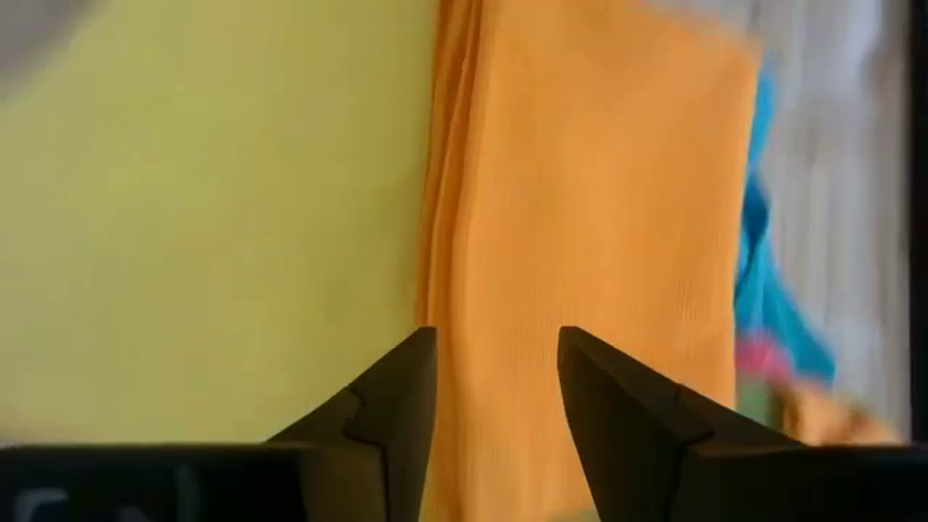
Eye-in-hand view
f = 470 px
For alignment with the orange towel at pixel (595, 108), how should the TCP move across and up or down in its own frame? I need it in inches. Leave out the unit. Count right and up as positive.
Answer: 2, 2
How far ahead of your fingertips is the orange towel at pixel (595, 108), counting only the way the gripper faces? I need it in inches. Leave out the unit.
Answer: 4
